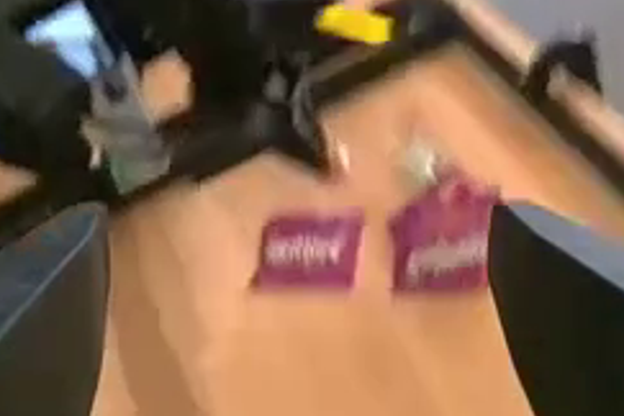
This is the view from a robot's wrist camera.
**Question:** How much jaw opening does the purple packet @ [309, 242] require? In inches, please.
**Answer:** 3.1 in.

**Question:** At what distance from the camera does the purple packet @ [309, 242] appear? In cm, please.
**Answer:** 65.1 cm.

